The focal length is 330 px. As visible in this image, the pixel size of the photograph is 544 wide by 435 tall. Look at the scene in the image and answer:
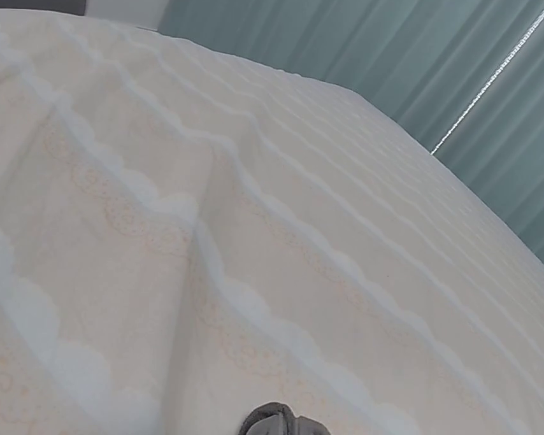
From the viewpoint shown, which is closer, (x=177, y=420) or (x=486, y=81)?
(x=177, y=420)

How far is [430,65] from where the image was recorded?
3.795 ft

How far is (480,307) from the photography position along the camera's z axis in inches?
10.51

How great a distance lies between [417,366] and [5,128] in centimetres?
24.9

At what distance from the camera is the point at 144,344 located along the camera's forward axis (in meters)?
0.098

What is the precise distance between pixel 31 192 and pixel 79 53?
0.185 m

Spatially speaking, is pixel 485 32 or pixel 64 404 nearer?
pixel 64 404

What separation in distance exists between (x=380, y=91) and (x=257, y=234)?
1.306 m

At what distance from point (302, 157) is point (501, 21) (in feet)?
4.116

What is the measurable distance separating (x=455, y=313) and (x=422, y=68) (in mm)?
1236

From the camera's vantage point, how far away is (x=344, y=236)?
22.7cm

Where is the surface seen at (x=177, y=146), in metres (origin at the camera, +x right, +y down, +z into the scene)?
(-0.060, -0.045, 0.206)

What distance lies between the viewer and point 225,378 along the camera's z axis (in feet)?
0.338

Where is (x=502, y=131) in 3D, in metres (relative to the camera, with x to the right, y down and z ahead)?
(0.852, -0.342, 1.061)

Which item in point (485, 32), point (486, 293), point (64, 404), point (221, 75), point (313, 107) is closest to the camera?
point (64, 404)

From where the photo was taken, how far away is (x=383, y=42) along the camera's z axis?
123.3cm

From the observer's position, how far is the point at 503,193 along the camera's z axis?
1.101 metres

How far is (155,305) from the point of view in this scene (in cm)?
11.0

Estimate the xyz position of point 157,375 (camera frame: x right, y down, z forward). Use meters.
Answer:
(-0.036, 0.048, 0.092)

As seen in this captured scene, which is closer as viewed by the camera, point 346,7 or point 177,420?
point 177,420

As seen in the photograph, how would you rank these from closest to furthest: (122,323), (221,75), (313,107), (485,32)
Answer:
1. (122,323)
2. (221,75)
3. (313,107)
4. (485,32)

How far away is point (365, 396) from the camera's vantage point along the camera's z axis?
126mm

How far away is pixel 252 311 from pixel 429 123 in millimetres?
1305
